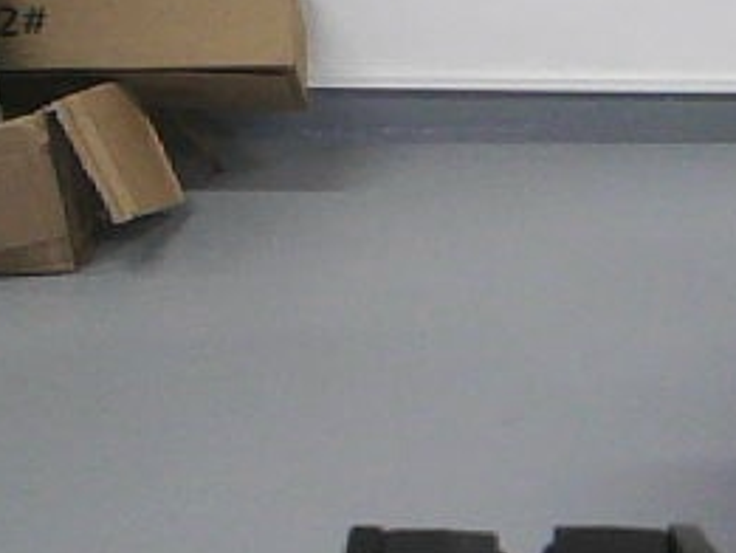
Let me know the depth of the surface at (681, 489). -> ~64.5 in
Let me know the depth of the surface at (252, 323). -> ~80.1 in
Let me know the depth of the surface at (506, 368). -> ~74.8 in
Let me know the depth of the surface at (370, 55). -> ~101.8 in
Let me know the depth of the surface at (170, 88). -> ~91.1 in
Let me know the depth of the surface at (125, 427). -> ~71.1 in
